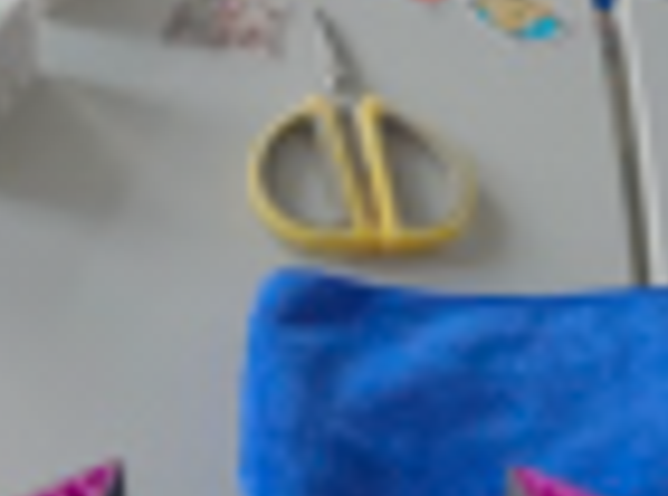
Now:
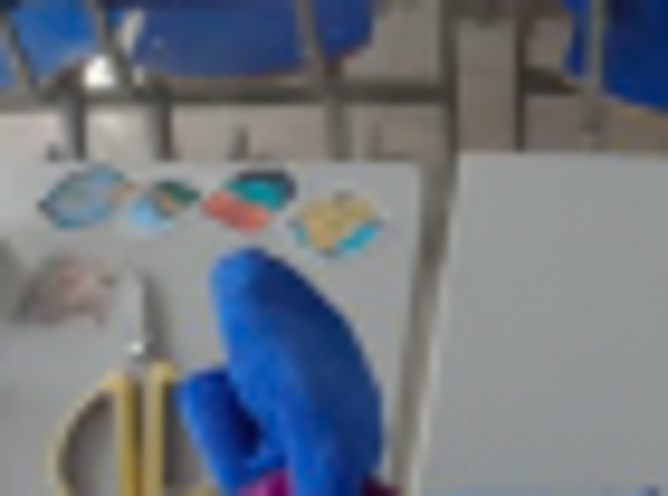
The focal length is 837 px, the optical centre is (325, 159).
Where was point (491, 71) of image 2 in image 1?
hidden
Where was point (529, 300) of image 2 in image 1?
out of view
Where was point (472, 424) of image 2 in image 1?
out of view
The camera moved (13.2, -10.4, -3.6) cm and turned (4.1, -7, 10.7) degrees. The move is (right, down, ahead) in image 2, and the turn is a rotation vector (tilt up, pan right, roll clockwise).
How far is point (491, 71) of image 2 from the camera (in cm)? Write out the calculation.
Same point in image 1: hidden, so can't triangulate
Estimated depth ≈ 195.5 cm
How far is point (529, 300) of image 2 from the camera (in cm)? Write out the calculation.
Same point in image 1: out of view, so can't triangulate
Estimated depth ≈ 39.0 cm
